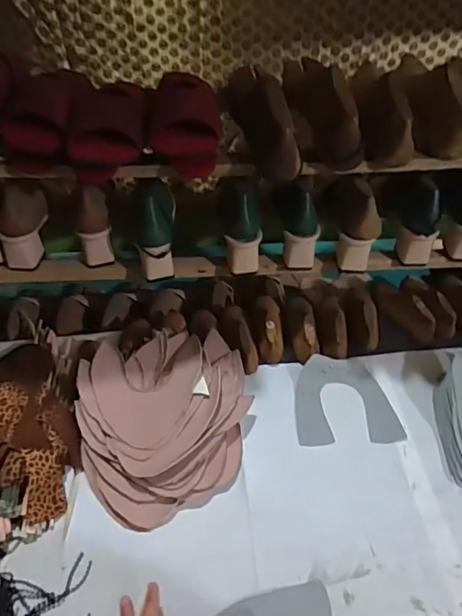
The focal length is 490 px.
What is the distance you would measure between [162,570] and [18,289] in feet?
2.479

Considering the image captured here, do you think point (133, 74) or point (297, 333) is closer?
point (297, 333)

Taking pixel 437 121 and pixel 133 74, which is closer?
pixel 437 121

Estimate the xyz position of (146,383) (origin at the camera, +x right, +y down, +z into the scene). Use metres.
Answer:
(-0.123, 0.109, 0.712)

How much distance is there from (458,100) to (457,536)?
548mm

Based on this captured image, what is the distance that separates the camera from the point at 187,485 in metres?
0.628

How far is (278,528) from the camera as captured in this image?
0.620 meters

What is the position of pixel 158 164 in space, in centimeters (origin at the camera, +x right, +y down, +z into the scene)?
(-9.5, -18.9, 64.3)

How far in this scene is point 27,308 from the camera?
94.8 centimetres

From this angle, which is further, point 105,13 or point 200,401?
point 105,13

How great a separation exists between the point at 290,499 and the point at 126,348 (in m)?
0.322

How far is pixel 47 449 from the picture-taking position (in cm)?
63.3

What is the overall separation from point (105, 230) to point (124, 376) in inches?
9.02

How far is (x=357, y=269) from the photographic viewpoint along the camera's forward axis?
0.773 m

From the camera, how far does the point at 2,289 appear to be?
111.4 centimetres

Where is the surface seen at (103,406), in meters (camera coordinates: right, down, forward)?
(-0.178, 0.137, 0.682)

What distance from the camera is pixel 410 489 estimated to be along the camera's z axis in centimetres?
65.9

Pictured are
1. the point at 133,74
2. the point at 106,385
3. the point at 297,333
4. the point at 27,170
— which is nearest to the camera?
the point at 27,170

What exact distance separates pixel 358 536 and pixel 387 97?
56.1 cm

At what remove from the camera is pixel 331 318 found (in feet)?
2.633

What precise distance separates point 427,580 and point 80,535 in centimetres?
43.0

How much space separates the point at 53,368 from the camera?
76.1 cm

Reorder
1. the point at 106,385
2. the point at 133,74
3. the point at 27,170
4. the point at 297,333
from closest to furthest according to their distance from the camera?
the point at 27,170, the point at 106,385, the point at 297,333, the point at 133,74
